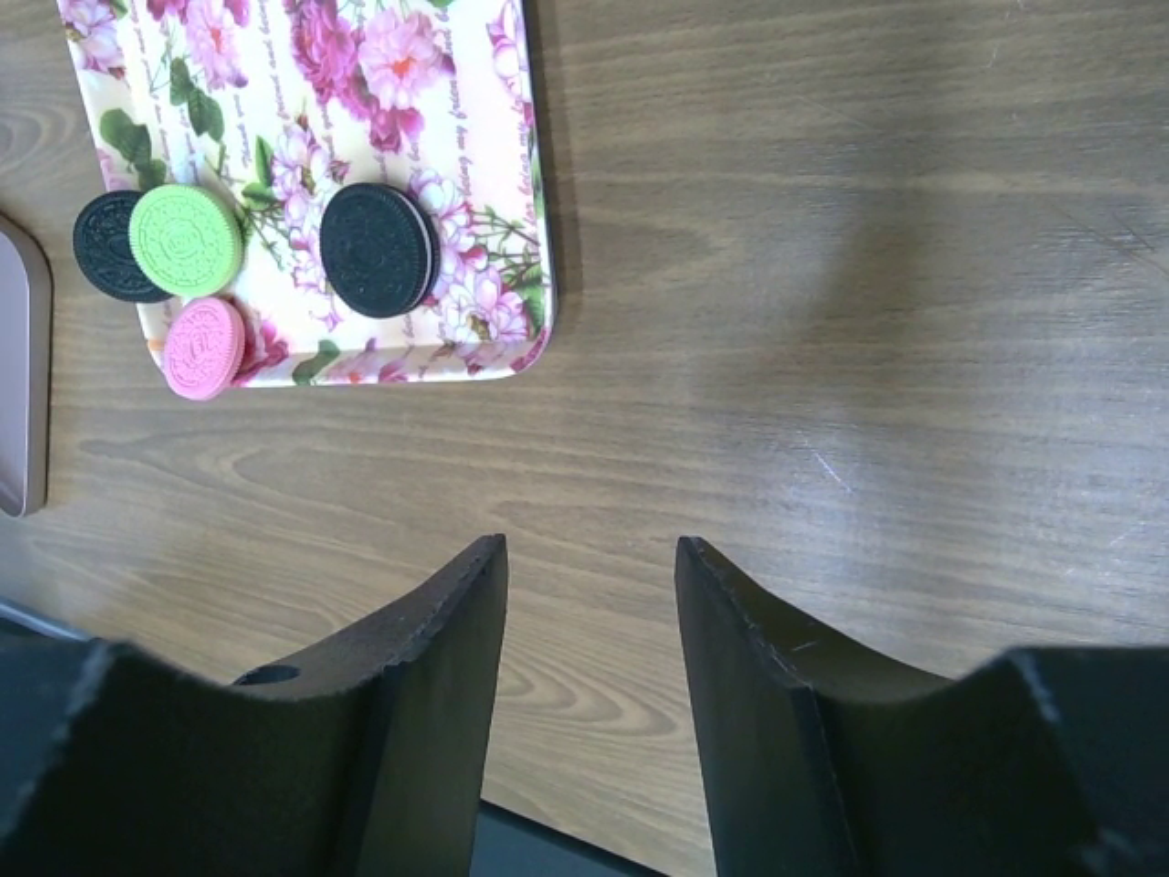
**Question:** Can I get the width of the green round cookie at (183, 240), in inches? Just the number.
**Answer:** 1.8

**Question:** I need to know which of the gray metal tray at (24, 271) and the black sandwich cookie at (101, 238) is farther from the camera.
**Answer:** gray metal tray

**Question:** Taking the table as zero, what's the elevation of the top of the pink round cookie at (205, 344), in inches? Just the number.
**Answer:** 1.0

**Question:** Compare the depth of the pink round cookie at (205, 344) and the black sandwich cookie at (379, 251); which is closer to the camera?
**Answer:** black sandwich cookie

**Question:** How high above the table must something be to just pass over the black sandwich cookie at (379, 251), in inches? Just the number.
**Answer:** 0.7

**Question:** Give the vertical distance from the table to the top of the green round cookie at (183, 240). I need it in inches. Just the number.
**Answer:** 1.1

